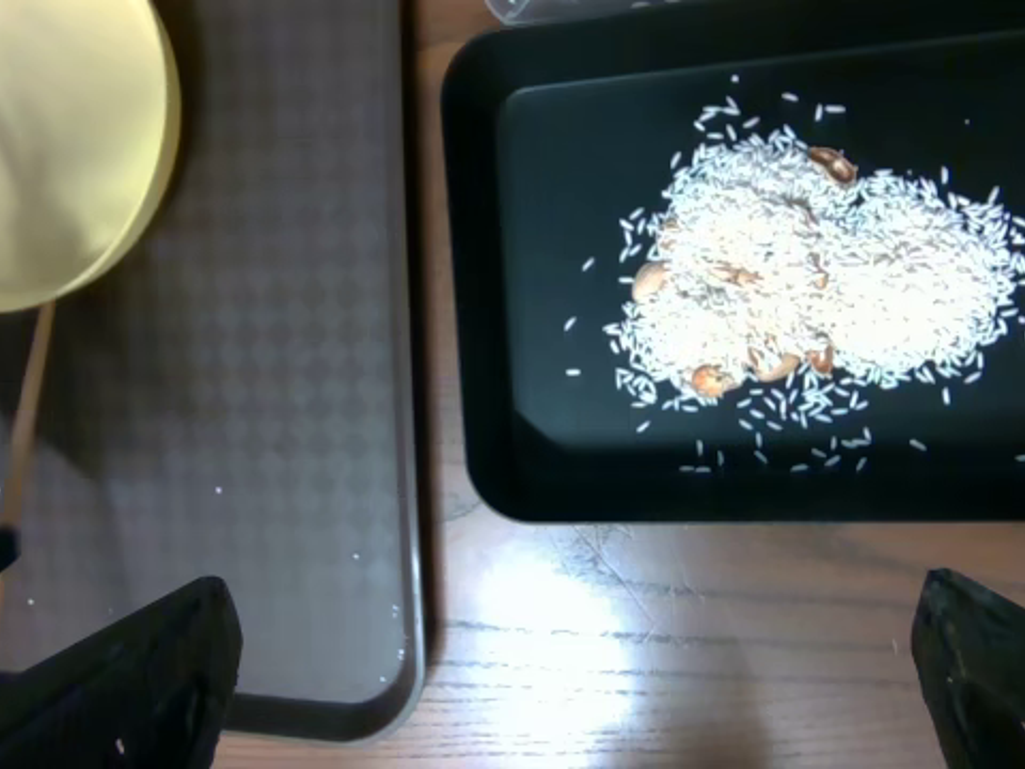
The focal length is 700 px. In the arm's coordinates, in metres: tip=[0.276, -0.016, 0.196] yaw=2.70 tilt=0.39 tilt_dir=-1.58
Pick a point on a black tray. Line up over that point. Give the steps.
Black tray: pixel (575, 97)
Going straight down, the gripper lands at: (645, 426)
Gap right in the image ≈ -0.031 m
Gap up in the image ≈ 0.137 m
Image right, in the arm's axes = (cos(yaw), sin(yaw)) = (cos(2.70), sin(2.70)) = (-0.904, 0.427)
Image up, in the arm's axes = (-sin(yaw), cos(yaw)) = (-0.427, -0.904)
Move = gap right · image right + gap up · image up = -0.031 · (-0.904, 0.427) + 0.137 · (-0.427, -0.904) = (-0.030, -0.137) m
Goal = tip + move = (0.276, -0.016) + (-0.030, -0.137) = (0.246, -0.153) m
Distance to move = √((-0.030)² + (-0.137)²) = 0.140 m
Lined up already (within 0.02 m)? 0.140 ≥ 0.02, so no
